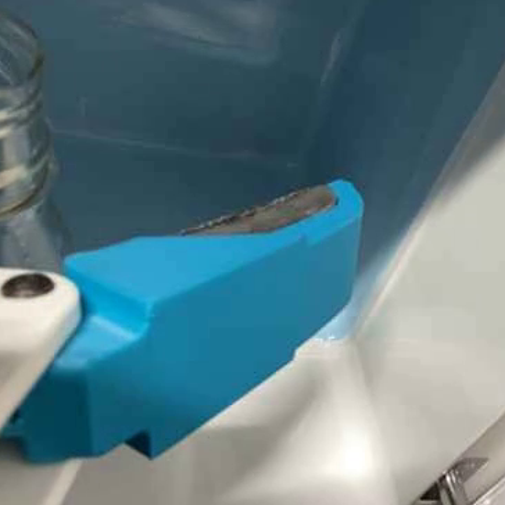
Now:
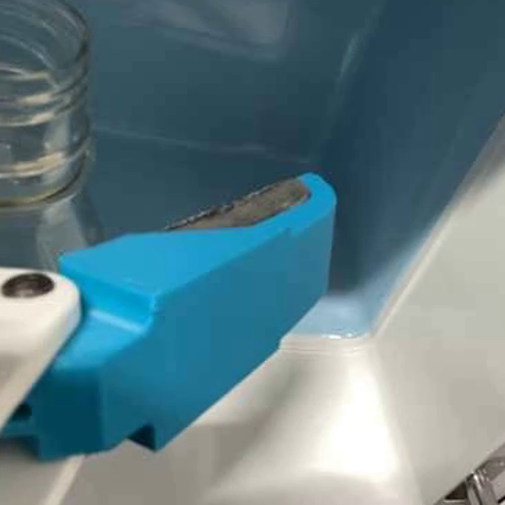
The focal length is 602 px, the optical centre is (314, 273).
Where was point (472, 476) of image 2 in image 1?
[444, 477]
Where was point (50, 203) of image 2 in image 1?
[15, 214]
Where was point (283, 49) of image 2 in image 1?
[267, 56]
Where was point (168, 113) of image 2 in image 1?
[155, 120]
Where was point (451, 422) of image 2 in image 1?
[425, 423]
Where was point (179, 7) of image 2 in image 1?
[162, 17]
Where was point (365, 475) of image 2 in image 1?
[344, 476]
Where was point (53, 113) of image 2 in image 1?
[11, 128]
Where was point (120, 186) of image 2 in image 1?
[108, 193]
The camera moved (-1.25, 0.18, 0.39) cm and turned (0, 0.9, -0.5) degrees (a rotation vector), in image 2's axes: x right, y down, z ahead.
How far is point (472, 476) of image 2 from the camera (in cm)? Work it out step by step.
In image 1: (444, 477)
Lens distortion: small
With the camera's turn undone = (444, 477) rotated by (0, -0.9, 0.5) degrees = (432, 477)
Parallax in x = 432 - 472 = -40 px
Pixels from centre = 432 - 314 = 118 px
Depth = (focal length * move right - pixels from centre * move ahead) / parallax = (602 * (-1.25) - 118 * 0.39) / (-40) = (-752.5 - 46.02) / (-40) = -798.52 / (-40) = 20.0 cm
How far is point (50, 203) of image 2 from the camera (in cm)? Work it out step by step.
In image 1: (15, 214)
Lens distortion: small
With the camera's turn undone = (15, 214) rotated by (0, -0.9, 0.5) degrees = (4, 211)
Parallax in x = 4 - 50 = -46 px
Pixels from centre = 4 - 314 = -310 px
Depth = (focal length * move right - pixels from centre * move ahead) / parallax = (602 * (-1.25) - (-310) * 0.39) / (-46) = (-752.5 - (-120.9)) / (-46) = -631.6 / (-46) = 13.7 cm
